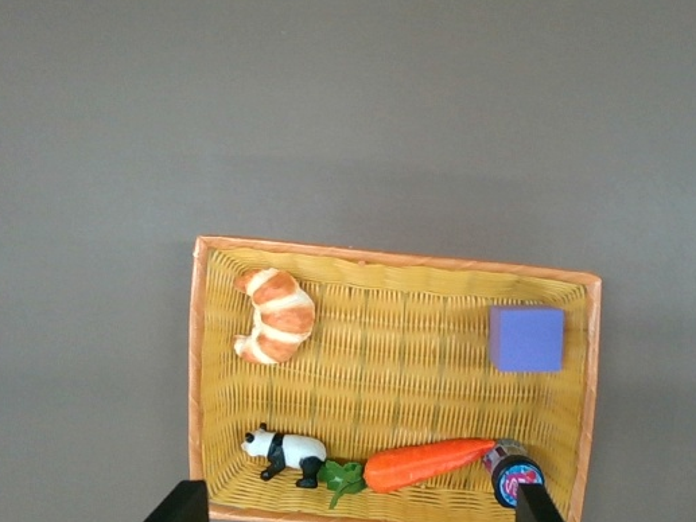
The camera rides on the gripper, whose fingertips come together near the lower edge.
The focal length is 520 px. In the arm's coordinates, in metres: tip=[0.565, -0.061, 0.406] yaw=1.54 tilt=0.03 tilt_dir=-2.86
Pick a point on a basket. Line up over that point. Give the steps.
Basket: pixel (392, 371)
Going straight down, the gripper lands at: (389, 351)
Gap right in the picture: about 0.003 m
Gap up in the picture: about -0.023 m
Picture right, in the arm's axes = (cos(yaw), sin(yaw)) = (cos(1.54), sin(1.54)) = (0.031, 1.000)
Picture up, in the arm's axes = (-sin(yaw), cos(yaw)) = (-1.000, 0.031)
Move = gap right * picture right + gap up * picture up = 0.003 * (0.031, 1.000) + (-0.023) * (-1.000, 0.031) = (0.023, 0.002) m
New position = tip + move = (0.565, -0.061) + (0.023, 0.002) = (0.588, -0.059) m
Length of the move = sqrt(0.023^2 + 0.002^2) = 0.023 m
Lined up before the move (within 0.02 m)? 0.023 >= 0.02, so no
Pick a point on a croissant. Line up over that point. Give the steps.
Croissant: pixel (284, 310)
Going straight down, the gripper lands at: (389, 351)
Gap right in the picture: about -0.102 m
Gap up in the picture: about 0.049 m
Picture right, in the arm's axes = (cos(yaw), sin(yaw)) = (cos(1.54), sin(1.54)) = (0.031, 1.000)
Picture up, in the arm's axes = (-sin(yaw), cos(yaw)) = (-1.000, 0.031)
Move = gap right * picture right + gap up * picture up = -0.102 * (0.031, 1.000) + 0.049 * (-1.000, 0.031) = (-0.052, -0.100) m
New position = tip + move = (0.565, -0.061) + (-0.052, -0.100) = (0.513, -0.161) m
Length of the move = sqrt((-0.052)^2 + (-0.100)^2) = 0.113 m
Lined up before the move (within 0.02 m)? 0.113 >= 0.02, so no
